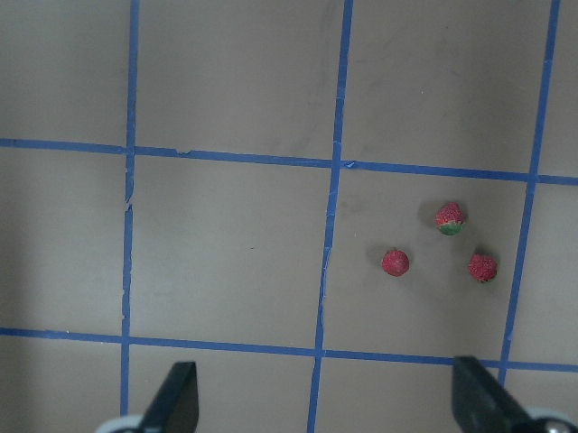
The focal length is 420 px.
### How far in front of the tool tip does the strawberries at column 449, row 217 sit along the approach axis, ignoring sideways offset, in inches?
12.8

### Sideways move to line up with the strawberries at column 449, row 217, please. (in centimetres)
16.6 right

